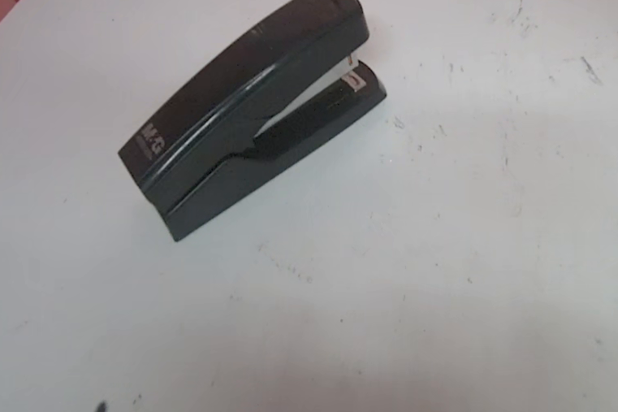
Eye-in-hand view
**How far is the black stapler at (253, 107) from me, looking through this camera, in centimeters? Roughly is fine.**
The black stapler at (253, 107) sits about 19 cm away.

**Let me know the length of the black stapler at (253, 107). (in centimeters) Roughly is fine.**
Maybe 10 cm.

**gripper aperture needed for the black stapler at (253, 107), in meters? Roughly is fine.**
Around 0.05 m, I'd say.

